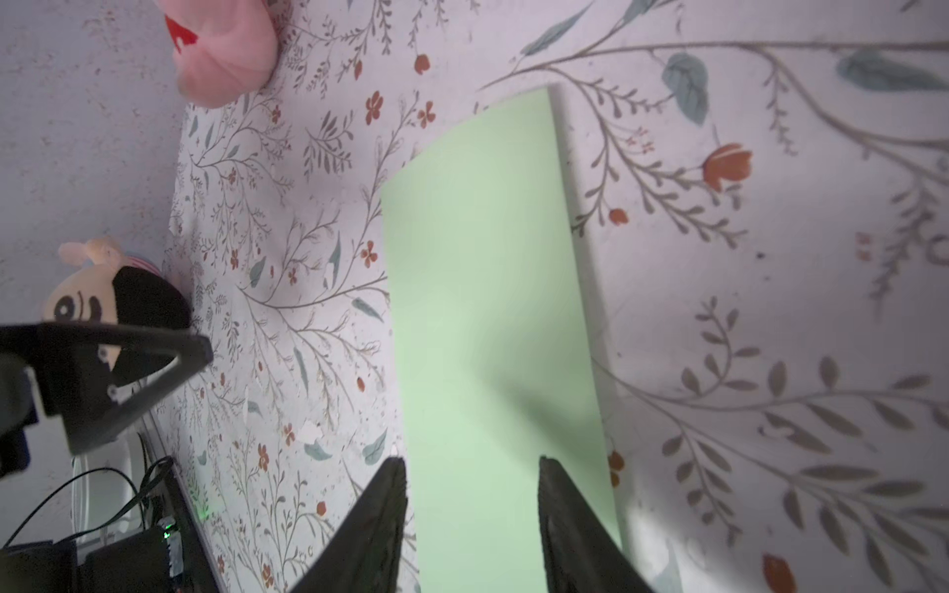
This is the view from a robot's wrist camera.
Query: To centre the pink plush toy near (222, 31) in the photo, should the pink plush toy be slid left or right, as seen from the camera? Answer in JSON.
Result: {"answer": "right"}
Query: A gripper heading camera-left to come level with the pink plush toy halts here. Which error is this, stopped short or overshot? Answer in JSON.
Result: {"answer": "stopped short"}
